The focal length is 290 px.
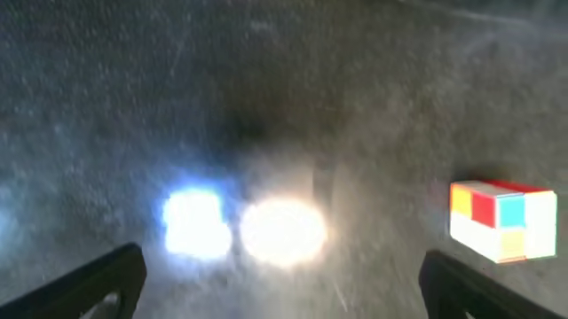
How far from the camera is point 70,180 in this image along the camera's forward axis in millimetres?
224

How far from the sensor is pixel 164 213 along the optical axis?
0.235 m

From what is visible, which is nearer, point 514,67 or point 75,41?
point 75,41

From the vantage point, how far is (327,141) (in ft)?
0.801

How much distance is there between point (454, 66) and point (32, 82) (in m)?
0.336

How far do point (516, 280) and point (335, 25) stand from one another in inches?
11.71

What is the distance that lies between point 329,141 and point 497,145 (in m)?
0.157

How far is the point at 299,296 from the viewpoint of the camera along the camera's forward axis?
0.845 ft

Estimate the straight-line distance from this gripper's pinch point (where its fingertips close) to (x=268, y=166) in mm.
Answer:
145

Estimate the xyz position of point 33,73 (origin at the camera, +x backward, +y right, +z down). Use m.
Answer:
(-0.212, -0.183, -0.065)

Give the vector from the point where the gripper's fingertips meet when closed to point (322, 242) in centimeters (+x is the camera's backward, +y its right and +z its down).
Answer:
(-15.5, 3.5, 4.0)

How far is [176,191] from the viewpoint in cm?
23.5

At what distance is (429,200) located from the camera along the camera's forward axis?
26.2 centimetres

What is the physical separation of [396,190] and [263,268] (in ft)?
0.442

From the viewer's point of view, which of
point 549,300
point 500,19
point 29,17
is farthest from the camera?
point 549,300

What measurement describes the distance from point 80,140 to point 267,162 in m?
0.145

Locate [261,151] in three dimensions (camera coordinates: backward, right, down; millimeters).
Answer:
(-239, -17, -8)

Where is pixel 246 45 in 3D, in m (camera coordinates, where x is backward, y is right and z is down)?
(-0.227, -0.028, -0.092)

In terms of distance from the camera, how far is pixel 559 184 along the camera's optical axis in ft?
0.903

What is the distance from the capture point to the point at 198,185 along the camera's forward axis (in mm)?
236

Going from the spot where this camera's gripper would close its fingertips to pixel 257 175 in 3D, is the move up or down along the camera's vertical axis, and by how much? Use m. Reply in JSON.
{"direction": "up", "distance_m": 0.020}

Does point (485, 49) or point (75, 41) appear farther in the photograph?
point (485, 49)

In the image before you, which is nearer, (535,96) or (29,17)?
(29,17)

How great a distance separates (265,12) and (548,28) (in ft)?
0.817

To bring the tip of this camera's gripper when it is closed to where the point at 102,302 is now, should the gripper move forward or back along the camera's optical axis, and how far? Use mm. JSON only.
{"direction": "back", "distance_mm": 24}

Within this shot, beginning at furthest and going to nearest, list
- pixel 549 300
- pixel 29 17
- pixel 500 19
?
pixel 549 300
pixel 500 19
pixel 29 17

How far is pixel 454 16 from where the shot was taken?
0.244 meters
